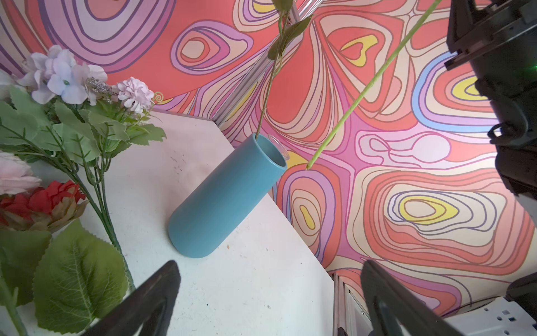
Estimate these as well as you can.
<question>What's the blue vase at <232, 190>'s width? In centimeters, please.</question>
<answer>approximately 8.1 cm</answer>
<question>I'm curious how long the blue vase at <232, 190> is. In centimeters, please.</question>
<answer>approximately 22.1 cm</answer>
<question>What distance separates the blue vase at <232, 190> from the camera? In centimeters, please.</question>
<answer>approximately 26.3 cm</answer>
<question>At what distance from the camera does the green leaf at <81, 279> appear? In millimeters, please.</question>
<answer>approximately 178 mm</answer>
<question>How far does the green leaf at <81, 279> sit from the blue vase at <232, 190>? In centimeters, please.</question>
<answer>approximately 16.7 cm</answer>
